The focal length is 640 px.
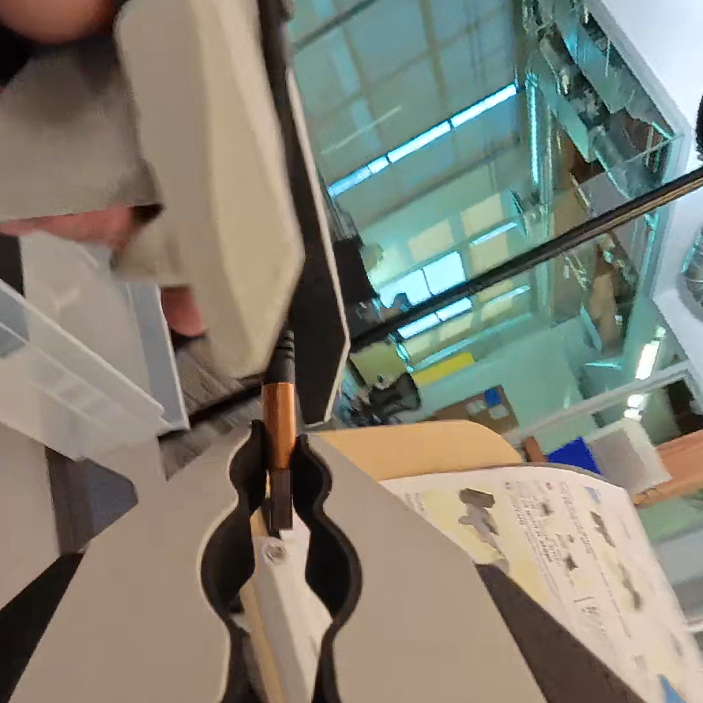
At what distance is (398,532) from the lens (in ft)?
0.323

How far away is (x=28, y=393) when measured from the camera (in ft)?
1.355

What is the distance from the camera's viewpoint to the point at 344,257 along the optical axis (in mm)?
1630

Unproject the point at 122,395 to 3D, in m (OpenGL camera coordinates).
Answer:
(-0.160, -0.032, -0.432)

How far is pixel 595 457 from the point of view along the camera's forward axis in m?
1.617

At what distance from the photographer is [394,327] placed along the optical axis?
1.900 m

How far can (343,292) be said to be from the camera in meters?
1.495

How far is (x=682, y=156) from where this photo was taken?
3385mm

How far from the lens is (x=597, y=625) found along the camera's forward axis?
0.415 metres

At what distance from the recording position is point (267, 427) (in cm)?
12.8
